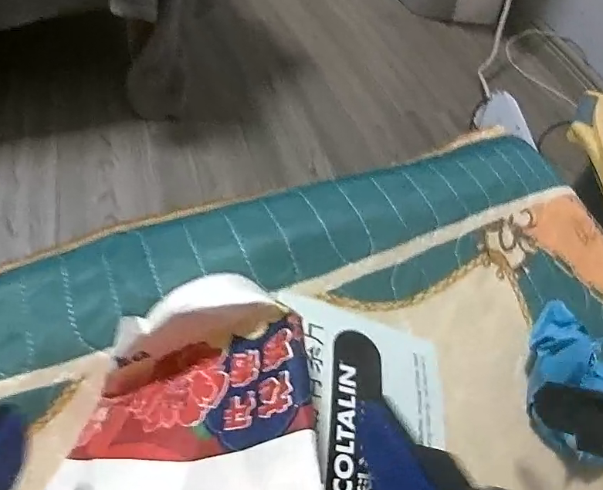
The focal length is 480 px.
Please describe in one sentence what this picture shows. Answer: The picture shows an opened red, white and dark blue packet, a pale package and a crumpled blue item on a green and cream quilted surface, with a wood-look floor beyond it.
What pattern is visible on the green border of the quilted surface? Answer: The green border has rows of pale, curving stitched lines running across it.
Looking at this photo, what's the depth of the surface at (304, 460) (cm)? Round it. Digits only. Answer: 10
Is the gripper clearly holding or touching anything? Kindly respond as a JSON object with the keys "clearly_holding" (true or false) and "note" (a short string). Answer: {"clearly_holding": false, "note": "A dark blue and black jaw overlaps the pale package in view, but a firm grip is not evident."}
